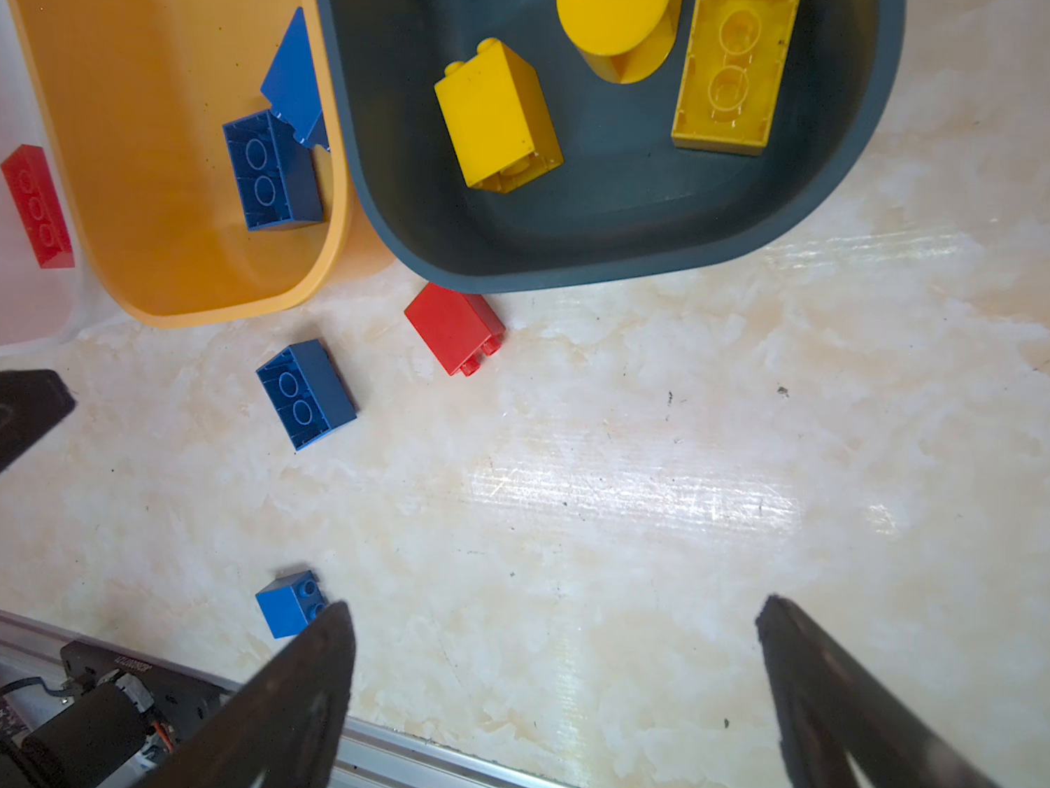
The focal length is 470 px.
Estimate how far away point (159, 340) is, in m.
0.320
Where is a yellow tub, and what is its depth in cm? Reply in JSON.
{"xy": [152, 38], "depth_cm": 25.0}
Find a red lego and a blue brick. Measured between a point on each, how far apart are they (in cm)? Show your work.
Red lego: at (455, 320), depth: about 22.2 cm
Blue brick: at (301, 382), depth: about 25.7 cm
Gap in the image plane: about 9.7 cm
Depth gap = 25.7 - 22.2 = 3.5 cm
Total distance = sqrt(gap in the image plane^2 + depth gap^2) = sqrt(9.7^2 + 3.5^2) = 10.3 cm
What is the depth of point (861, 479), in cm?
19.0
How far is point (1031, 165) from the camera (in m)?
0.155
